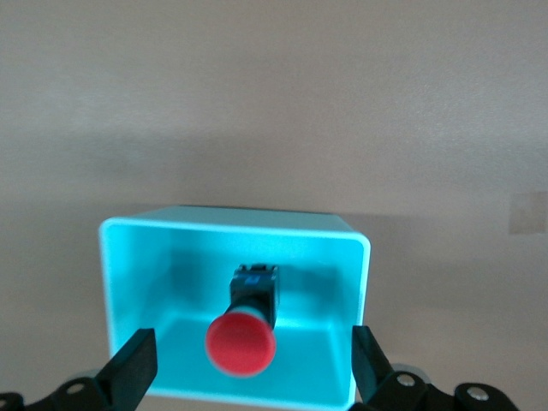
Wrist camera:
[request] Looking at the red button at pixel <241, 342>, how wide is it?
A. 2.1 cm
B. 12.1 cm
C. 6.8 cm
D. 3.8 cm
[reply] D. 3.8 cm
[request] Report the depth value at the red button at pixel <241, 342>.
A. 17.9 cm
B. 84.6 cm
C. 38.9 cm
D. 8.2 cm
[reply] A. 17.9 cm
